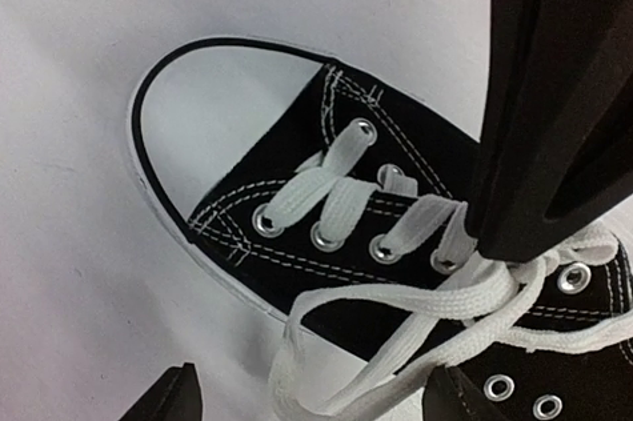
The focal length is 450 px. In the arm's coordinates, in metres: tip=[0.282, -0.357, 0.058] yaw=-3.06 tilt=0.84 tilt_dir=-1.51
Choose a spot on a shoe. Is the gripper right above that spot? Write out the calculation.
Shoe: pixel (304, 179)
Going straight down, the gripper lands at: (317, 368)
Gap right in the picture ≈ -0.004 m
Gap up in the picture ≈ 0.053 m
Picture right, in the arm's axes = (cos(yaw), sin(yaw)) = (cos(-3.06), sin(-3.06)) = (-0.997, -0.082)
Picture up, in the arm's axes = (-sin(yaw), cos(yaw)) = (0.082, -0.997)
Move = gap right * picture right + gap up * picture up = -0.004 * (-0.997, -0.082) + 0.053 * (0.082, -0.997) = (0.008, -0.053) m
Target = tip + move = (0.282, -0.357) + (0.008, -0.053) = (0.290, -0.410) m
Length of the move = sqrt(0.008^2 + (-0.053)^2) = 0.054 m
Lined up (within 0.02 m)? 0.054 >= 0.02, so no
